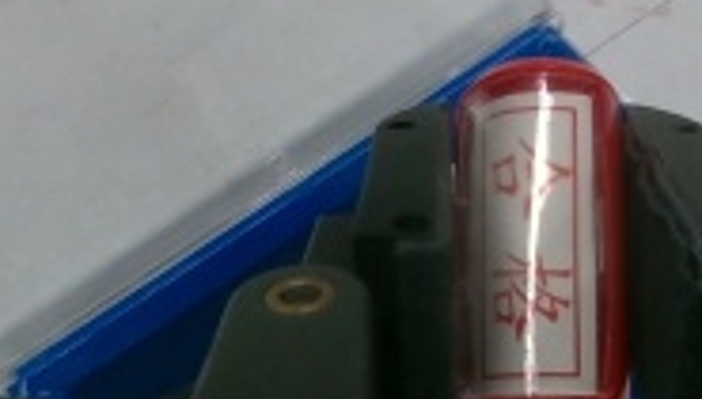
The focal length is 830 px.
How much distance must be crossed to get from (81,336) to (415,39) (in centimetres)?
10.1

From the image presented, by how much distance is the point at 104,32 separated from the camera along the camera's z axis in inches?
8.29

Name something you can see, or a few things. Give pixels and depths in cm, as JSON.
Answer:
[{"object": "red stamp", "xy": [540, 248], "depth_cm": 10.1}]

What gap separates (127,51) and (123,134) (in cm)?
2.2

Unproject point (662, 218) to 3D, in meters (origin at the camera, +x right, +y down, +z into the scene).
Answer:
(0.036, 0.002, 0.090)

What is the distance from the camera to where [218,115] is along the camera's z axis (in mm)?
199

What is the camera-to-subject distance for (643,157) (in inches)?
3.92

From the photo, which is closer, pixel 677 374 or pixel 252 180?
pixel 677 374

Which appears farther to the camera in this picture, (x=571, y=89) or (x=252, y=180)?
(x=252, y=180)

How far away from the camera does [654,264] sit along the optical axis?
9.2 cm

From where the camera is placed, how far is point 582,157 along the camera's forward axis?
0.342 ft

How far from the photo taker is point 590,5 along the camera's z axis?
0.203 m

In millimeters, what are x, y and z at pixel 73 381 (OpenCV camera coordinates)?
(-50, 34, 159)

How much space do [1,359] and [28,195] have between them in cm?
3.7

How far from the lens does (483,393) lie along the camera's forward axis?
0.327ft

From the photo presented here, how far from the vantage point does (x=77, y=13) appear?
0.214 metres

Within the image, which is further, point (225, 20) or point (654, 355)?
point (225, 20)
